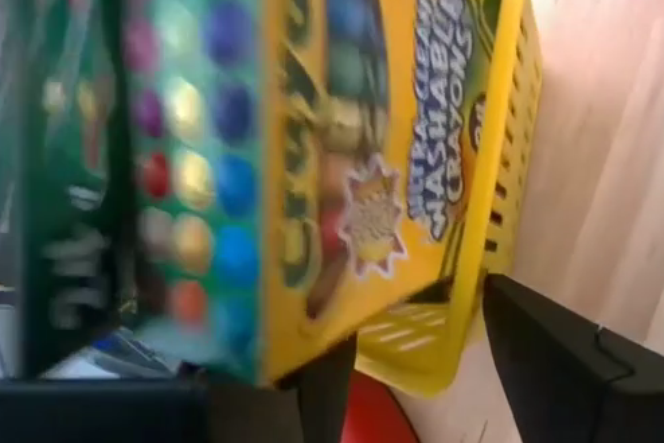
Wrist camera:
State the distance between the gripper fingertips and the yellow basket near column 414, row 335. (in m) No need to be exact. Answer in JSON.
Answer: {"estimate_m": 0.01}
